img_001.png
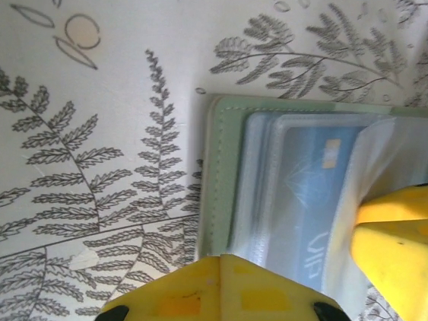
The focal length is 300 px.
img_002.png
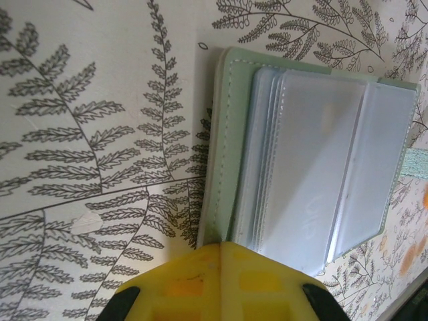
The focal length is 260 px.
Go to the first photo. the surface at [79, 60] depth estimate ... 68mm
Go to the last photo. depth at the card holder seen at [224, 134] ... 77mm
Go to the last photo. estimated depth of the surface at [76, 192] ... 63mm
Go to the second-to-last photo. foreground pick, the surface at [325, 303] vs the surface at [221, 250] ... the surface at [325, 303]
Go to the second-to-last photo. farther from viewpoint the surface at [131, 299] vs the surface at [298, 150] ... the surface at [298, 150]
